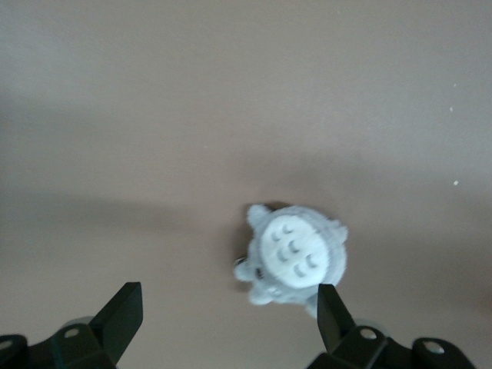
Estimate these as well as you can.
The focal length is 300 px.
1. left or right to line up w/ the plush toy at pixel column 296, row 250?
Right, that's it.
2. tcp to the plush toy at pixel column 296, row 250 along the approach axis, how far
The plush toy at pixel column 296, row 250: 8.9cm.
